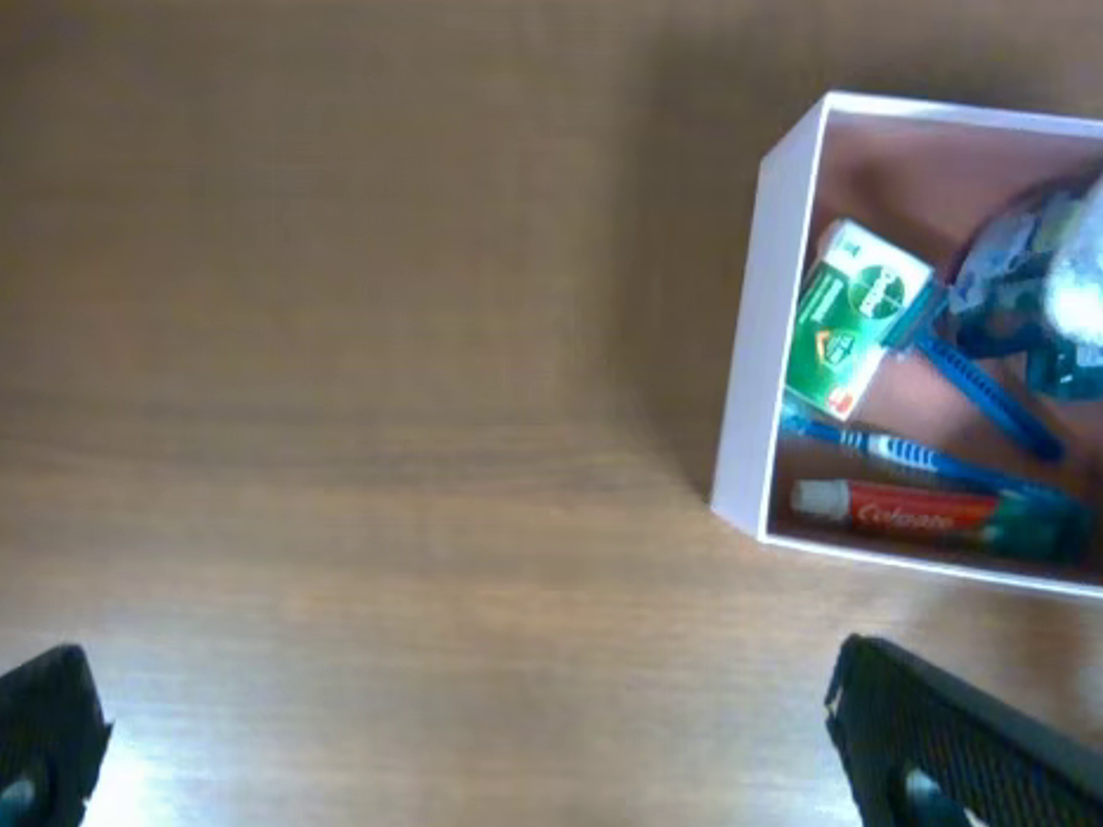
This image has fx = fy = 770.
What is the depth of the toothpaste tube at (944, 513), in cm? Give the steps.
Actual span ≈ 14.6 cm
Edges: (795, 489), (1084, 536)
Apparent span = √((1084 - 795)² + (536 - 489)²) = 293 px
Distance from the camera = focal length × actual span / apparent span = 770 × 14.6 / 293 = 38.4 cm
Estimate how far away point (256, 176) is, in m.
0.433
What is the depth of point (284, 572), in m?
0.434
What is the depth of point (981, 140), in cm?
34.1
